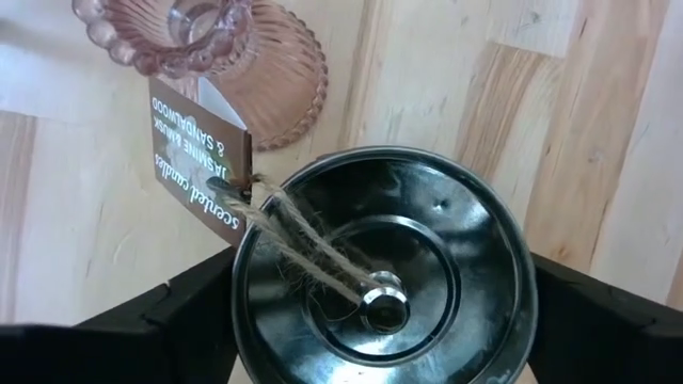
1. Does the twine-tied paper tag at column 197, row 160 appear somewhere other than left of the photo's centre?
No
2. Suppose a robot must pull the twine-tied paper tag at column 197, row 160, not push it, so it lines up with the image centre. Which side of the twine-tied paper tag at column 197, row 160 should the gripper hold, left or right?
Right
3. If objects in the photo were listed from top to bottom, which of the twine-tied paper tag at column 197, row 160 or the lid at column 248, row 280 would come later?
The lid
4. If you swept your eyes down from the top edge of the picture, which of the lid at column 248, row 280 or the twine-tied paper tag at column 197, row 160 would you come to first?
The twine-tied paper tag
